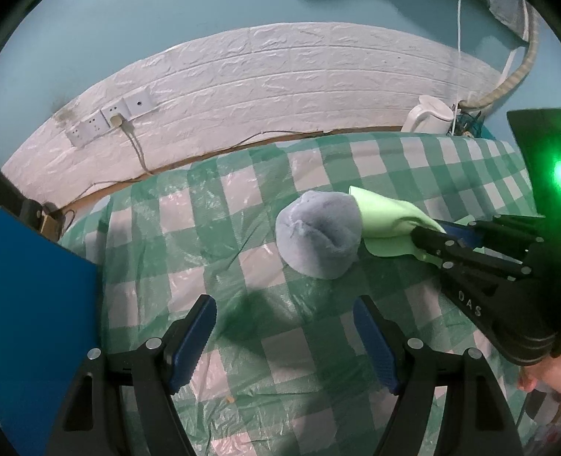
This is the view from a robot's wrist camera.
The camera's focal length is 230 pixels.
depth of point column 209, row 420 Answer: Around 10.8 cm.
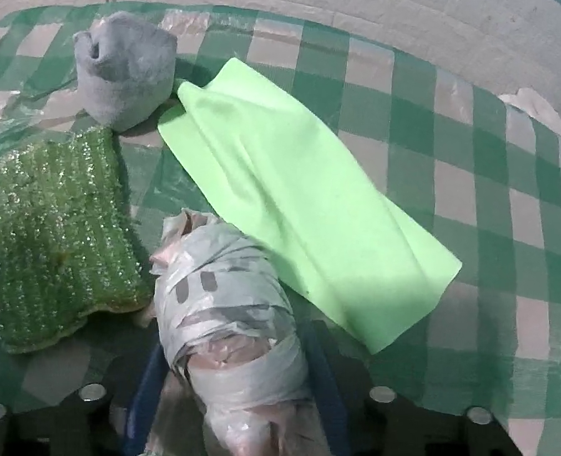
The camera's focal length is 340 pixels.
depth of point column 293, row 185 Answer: Around 15.5 cm.
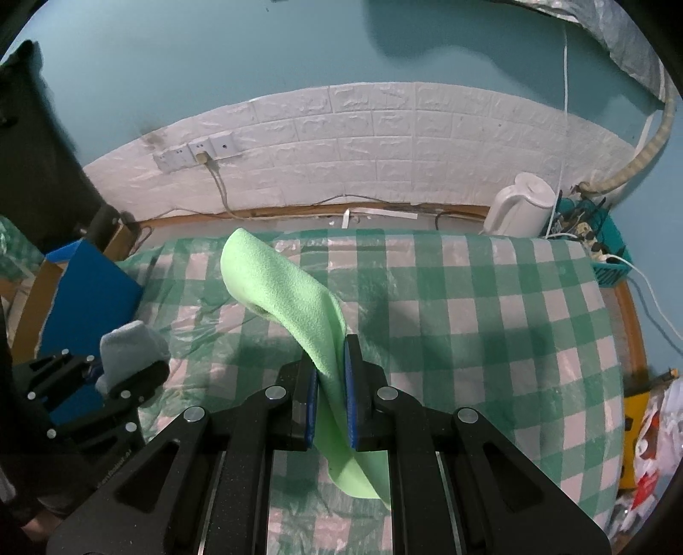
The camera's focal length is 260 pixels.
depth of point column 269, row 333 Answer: Around 25.3 cm.
